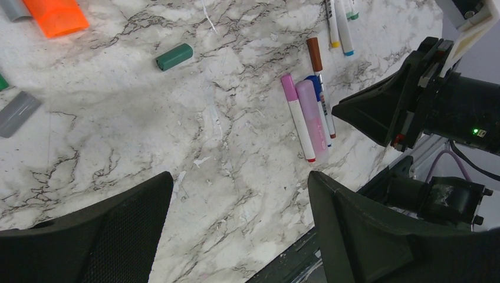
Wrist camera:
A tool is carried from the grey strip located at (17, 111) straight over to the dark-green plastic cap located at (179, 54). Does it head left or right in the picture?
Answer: Right.
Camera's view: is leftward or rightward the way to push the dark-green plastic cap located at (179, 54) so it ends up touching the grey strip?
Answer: Leftward.
